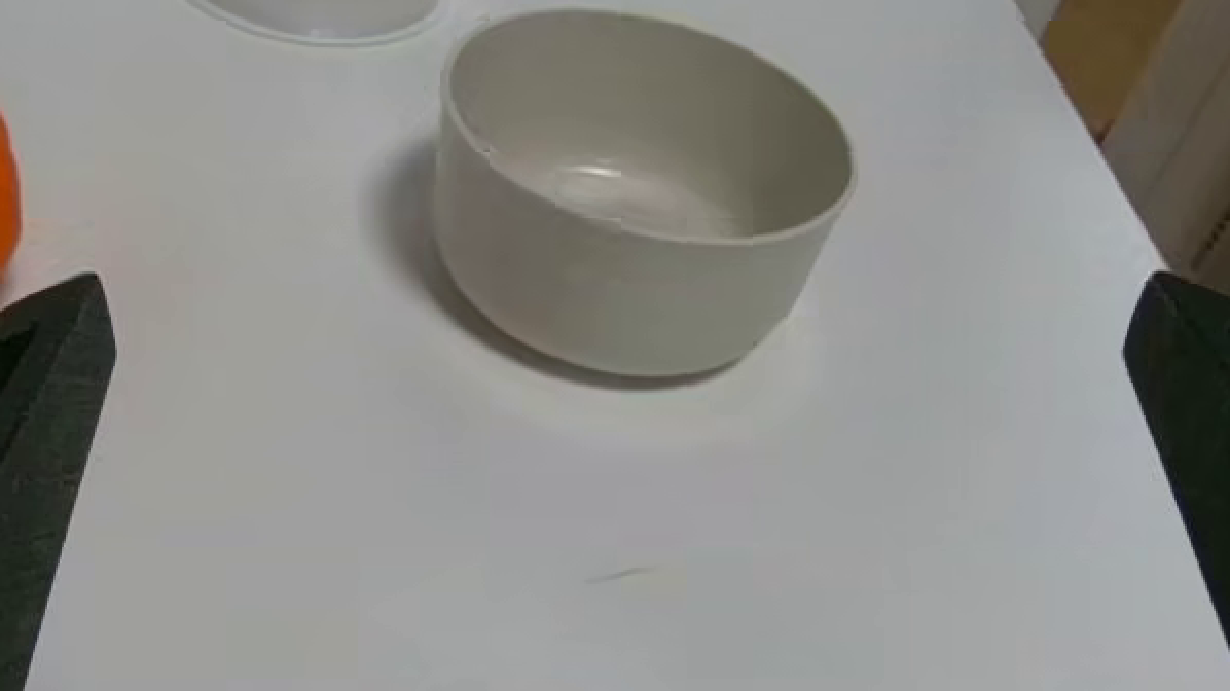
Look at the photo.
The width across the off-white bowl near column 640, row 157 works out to 10.0cm.
